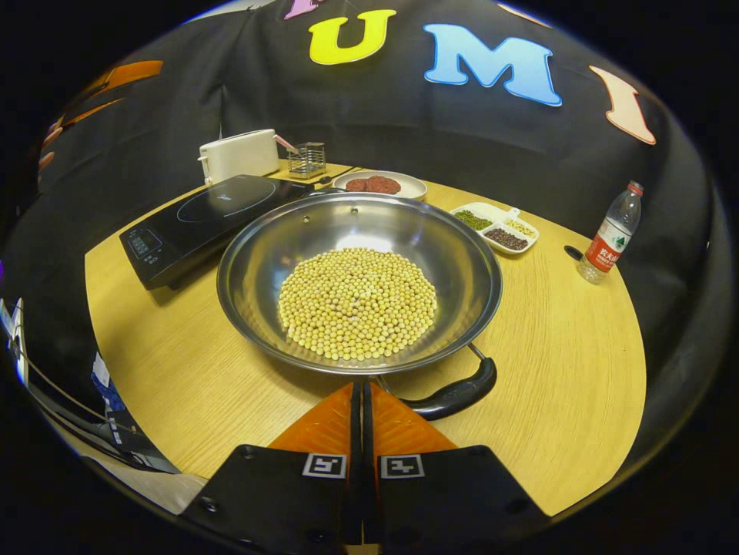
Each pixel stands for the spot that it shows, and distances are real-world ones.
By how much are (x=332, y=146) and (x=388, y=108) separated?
239 millimetres

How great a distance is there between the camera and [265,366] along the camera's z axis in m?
0.199

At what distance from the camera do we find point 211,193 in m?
0.407

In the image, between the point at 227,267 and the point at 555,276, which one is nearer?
the point at 227,267

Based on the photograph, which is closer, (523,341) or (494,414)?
(494,414)

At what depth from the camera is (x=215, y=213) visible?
33.3 centimetres

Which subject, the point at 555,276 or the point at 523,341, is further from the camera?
the point at 555,276

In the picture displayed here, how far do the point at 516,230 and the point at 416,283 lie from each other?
29.2 cm

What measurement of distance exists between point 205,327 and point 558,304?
0.453 meters

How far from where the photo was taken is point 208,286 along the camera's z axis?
0.272 m

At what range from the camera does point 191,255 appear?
0.833 ft

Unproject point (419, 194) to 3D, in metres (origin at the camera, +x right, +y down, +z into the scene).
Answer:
(0.111, -0.208, 0.514)

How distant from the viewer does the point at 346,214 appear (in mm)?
315

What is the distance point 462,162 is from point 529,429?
2.132 ft

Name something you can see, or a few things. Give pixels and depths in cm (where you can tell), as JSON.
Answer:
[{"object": "water bottle", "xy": [606, 235]}, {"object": "white toaster", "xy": [240, 154], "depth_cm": 50.0}, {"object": "small wire holder", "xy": [308, 159]}, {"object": "round wooden table", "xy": [562, 362], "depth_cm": 20.3}, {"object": "black induction cooktop", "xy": [208, 220], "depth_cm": 31.6}, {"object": "wide steel pot", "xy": [362, 231], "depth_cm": 32.2}]

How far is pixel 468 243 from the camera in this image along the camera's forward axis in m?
0.252

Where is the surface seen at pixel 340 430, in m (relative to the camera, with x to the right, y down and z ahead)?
(-0.012, 0.077, 0.090)

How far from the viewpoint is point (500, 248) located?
359 millimetres
